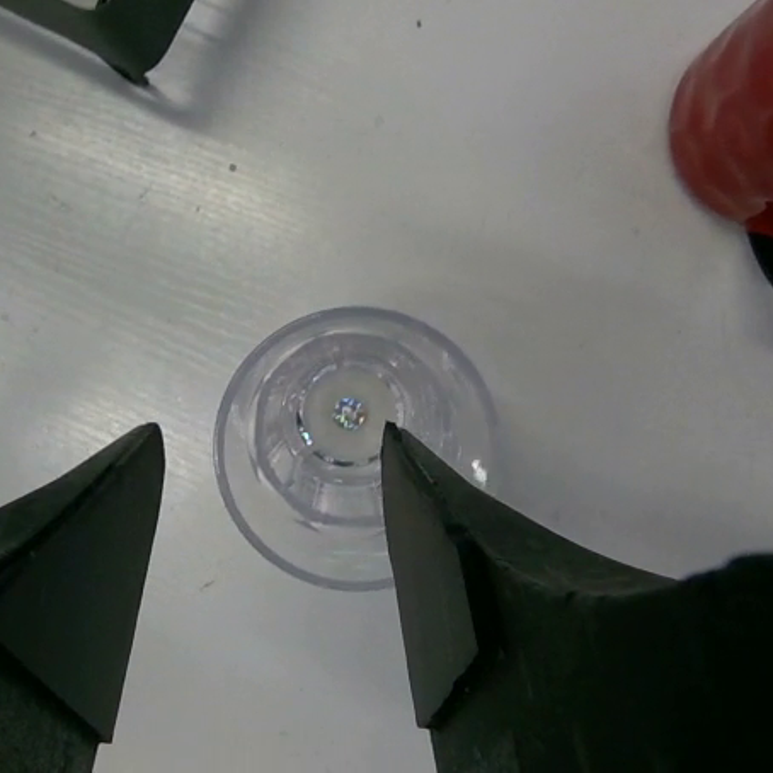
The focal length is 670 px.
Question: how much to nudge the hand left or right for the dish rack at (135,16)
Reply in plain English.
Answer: Just about 1.9 in to the left.

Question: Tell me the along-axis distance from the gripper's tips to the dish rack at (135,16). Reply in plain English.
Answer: 6.0 in ahead.

